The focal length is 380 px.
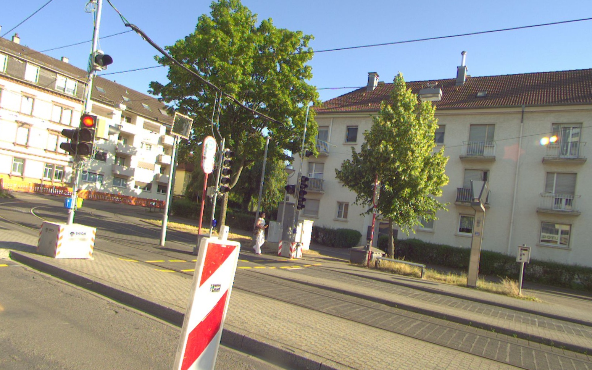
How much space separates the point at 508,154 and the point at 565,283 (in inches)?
340

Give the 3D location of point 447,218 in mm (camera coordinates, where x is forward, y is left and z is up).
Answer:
(24887, -10138, -2140)

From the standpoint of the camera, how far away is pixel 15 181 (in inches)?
1453

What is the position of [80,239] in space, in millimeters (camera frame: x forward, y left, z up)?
(7551, 4281, -1045)

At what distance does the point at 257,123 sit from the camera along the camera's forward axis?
19990 mm

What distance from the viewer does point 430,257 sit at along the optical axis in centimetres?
2133

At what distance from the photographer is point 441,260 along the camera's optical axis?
21.0m

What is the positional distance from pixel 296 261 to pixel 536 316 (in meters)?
7.99

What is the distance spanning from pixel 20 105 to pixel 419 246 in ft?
145

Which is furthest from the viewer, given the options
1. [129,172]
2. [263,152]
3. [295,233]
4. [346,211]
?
[129,172]

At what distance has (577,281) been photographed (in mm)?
20665

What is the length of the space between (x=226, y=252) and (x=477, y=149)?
18.6m

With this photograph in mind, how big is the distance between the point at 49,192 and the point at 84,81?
37748 millimetres

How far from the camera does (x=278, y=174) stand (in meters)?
43.8

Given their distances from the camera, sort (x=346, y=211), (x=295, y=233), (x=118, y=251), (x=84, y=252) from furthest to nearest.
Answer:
(x=346, y=211)
(x=295, y=233)
(x=118, y=251)
(x=84, y=252)

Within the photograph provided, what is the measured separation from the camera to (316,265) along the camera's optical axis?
45.9ft

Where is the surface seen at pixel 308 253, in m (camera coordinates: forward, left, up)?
(17.74, -0.59, -3.16)

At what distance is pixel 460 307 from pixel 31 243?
1042cm

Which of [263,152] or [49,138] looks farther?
[49,138]

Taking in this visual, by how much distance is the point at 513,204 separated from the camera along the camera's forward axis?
22902mm

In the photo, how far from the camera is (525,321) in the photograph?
8.66 metres

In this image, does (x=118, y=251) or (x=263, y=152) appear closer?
(x=118, y=251)
